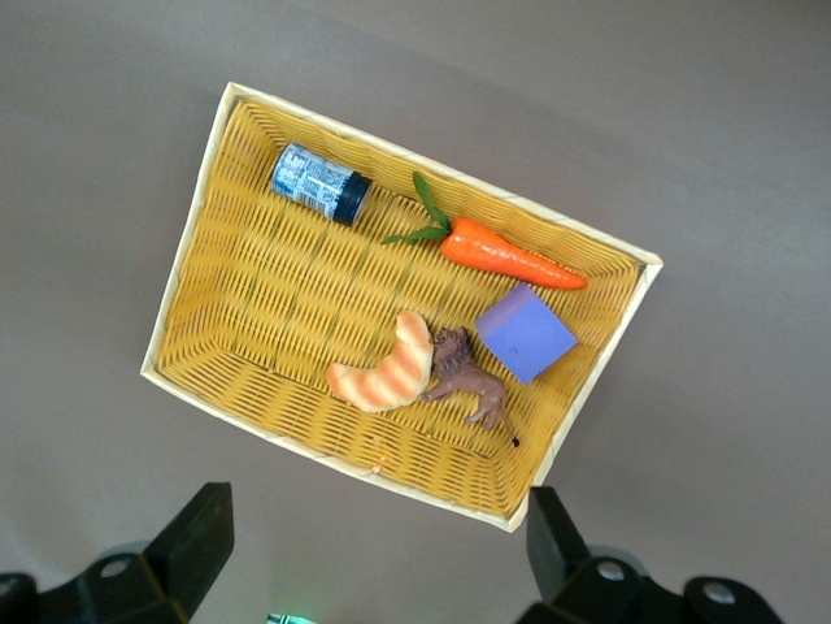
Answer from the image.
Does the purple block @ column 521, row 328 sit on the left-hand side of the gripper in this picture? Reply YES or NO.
NO

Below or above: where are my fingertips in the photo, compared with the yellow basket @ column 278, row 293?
Below

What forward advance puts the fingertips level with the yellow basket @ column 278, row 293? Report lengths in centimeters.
34.7 centimeters

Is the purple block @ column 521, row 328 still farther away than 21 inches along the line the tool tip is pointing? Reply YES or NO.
NO

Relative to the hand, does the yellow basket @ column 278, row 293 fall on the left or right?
Left

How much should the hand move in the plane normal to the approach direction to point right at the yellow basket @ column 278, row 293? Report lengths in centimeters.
12.6 centimeters left; 4.1 centimeters up

